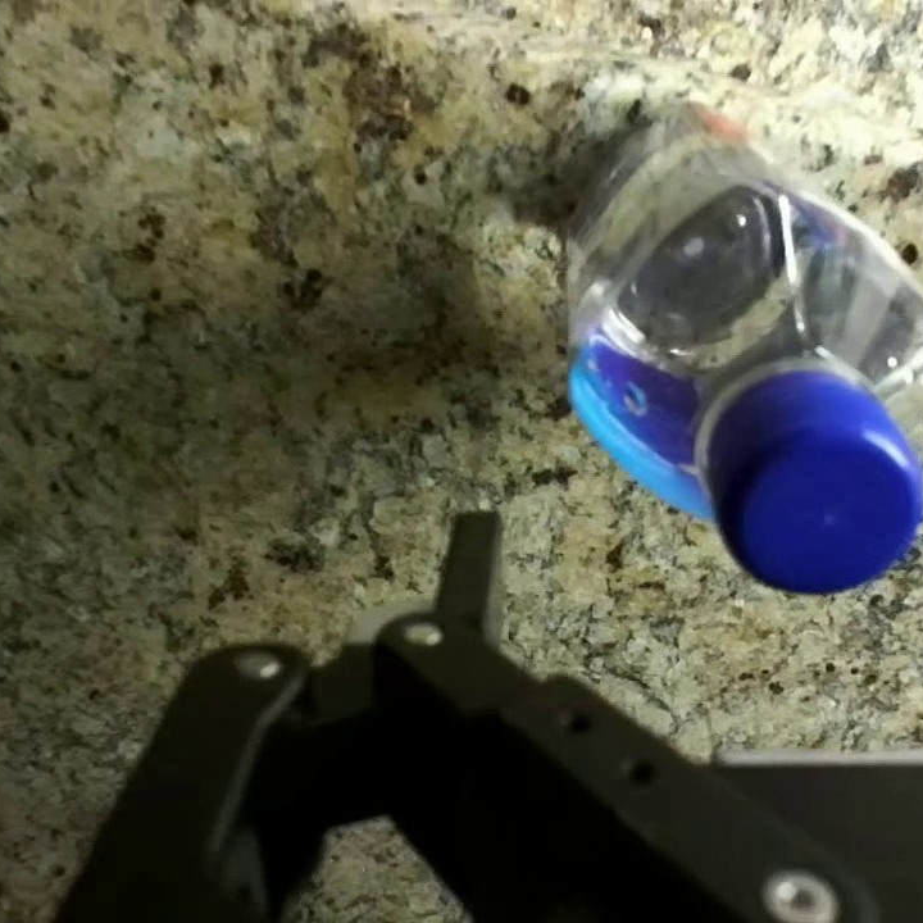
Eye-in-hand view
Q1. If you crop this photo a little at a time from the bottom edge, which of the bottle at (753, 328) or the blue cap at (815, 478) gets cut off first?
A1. the blue cap

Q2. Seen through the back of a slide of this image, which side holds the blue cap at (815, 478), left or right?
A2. left

